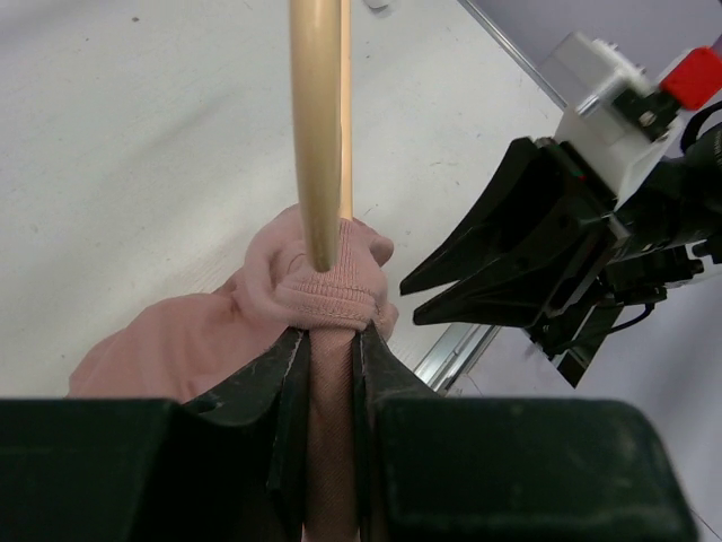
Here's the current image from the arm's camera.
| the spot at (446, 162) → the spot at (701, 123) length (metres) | 0.315 |
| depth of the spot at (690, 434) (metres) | 0.570 |
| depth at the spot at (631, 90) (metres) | 0.187 |
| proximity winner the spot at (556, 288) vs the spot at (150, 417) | spot at (150, 417) |
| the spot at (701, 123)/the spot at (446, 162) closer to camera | spot at (701, 123) |
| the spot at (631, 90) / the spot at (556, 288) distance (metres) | 0.115 |
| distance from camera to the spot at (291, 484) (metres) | 0.087 |
